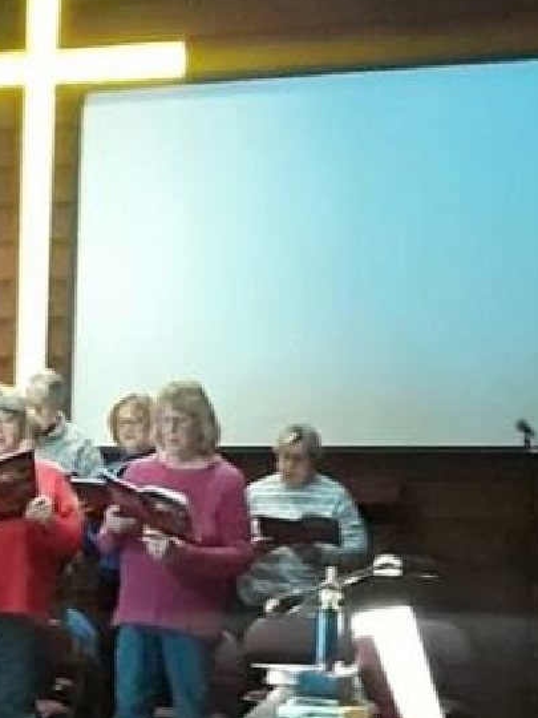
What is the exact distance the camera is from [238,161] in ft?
19.7

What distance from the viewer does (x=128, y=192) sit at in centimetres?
614

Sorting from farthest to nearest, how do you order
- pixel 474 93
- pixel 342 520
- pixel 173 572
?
1. pixel 474 93
2. pixel 342 520
3. pixel 173 572

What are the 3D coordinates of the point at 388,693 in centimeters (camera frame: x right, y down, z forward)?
(22, 60, 274)

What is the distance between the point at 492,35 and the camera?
5.86 m

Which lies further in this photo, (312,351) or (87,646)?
(312,351)

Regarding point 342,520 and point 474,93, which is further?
point 474,93

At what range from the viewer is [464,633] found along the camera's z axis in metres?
5.39

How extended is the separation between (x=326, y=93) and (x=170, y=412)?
2.35m

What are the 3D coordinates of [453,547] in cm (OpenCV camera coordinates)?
(67, 69, 566)

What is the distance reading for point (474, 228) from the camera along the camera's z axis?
568cm

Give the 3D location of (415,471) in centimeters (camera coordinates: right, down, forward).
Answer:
(53, 41, 570)

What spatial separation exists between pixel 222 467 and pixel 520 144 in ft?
7.21

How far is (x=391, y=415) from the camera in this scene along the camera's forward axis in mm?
5716

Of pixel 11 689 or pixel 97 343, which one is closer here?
pixel 11 689

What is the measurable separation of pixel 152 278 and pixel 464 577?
65.1 inches

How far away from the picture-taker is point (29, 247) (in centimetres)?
583

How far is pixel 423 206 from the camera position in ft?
18.9

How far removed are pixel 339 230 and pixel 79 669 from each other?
2.11 m

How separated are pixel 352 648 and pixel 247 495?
163cm

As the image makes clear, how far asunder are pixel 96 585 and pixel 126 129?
2.07 meters

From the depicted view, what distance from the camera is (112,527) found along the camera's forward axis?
390 centimetres

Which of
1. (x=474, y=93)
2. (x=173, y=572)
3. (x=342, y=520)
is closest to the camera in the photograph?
(x=173, y=572)
